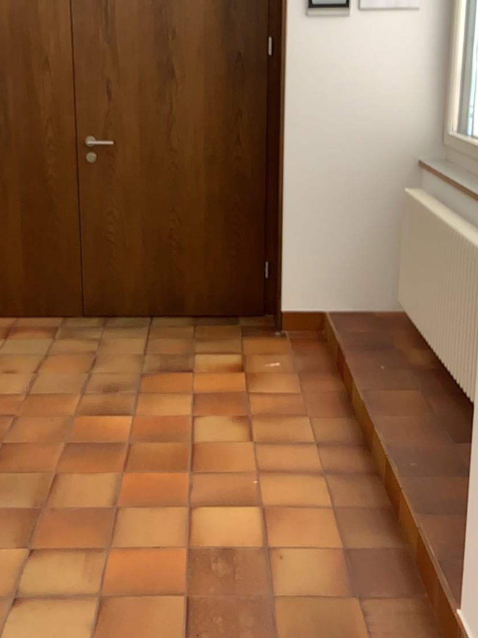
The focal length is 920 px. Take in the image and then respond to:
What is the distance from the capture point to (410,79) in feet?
15.3

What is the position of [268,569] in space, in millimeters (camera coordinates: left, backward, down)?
(-89, -2876, 761)

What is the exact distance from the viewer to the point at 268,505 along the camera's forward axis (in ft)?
10.7

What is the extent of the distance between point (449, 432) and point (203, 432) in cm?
97

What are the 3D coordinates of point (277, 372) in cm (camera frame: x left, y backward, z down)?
(-18, -443, 25)

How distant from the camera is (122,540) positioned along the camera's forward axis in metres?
3.01

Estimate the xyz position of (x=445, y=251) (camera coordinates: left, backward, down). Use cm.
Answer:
(-89, -401, -29)

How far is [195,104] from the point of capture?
16.1ft

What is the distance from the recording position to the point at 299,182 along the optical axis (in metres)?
4.78

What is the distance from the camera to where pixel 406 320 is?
4748 mm

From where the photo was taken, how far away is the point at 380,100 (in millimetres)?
4687

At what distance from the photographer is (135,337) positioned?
193 inches

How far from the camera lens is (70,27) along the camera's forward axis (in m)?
4.77
